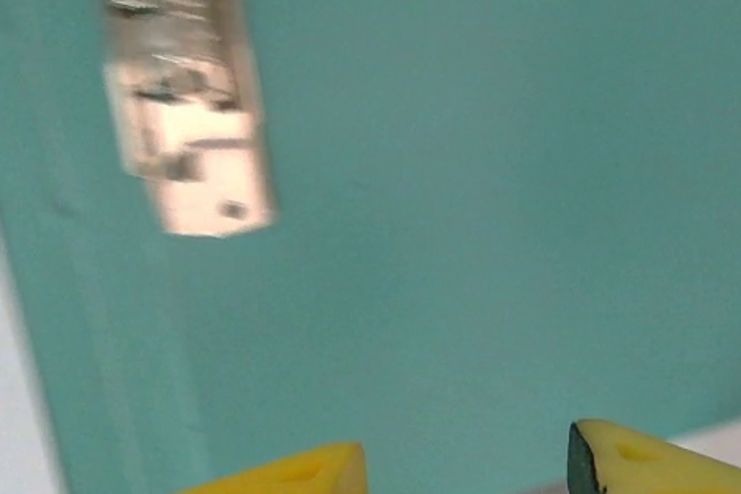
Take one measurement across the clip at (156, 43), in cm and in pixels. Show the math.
Actual size: about 3.8 cm
Edges: (107, 53), (246, 25)
Size in the image = sqrt((246 - 107)^2 + (53 - 25)^2) = 142 px
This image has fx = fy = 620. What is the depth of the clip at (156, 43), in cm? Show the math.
Distance from the camera = focal length * actual size / size in the image = 620 * 3.8 / 142 = 16.6 cm
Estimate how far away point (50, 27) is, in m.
0.164
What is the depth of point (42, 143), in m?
0.167
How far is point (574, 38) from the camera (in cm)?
20.0
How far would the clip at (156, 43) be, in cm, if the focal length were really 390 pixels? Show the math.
Distance from the camera = focal length * actual size / size in the image = 390 * 3.8 / 142 = 10.4 cm
